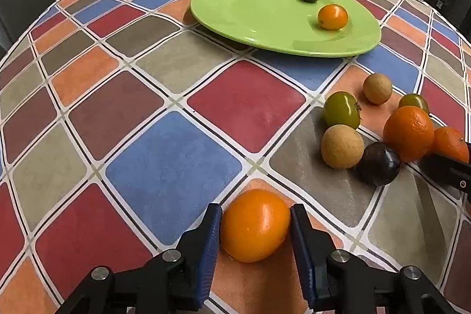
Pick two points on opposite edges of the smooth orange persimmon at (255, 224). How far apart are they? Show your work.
True span ≈ 3.6 cm
Edge pixels: (255, 187), (255, 262)
Apparent span = 262 − 187 = 75 px
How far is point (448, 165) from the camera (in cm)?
13.1
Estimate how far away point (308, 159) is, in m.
0.154
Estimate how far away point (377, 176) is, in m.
0.137
